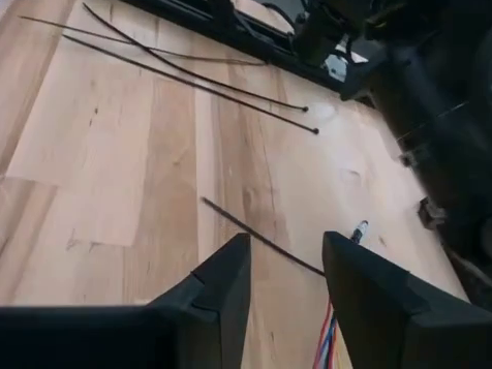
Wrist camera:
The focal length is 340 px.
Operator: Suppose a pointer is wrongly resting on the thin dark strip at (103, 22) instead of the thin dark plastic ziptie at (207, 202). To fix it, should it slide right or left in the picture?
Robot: right
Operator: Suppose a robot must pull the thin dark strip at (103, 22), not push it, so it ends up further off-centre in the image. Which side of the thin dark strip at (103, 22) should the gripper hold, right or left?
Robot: left
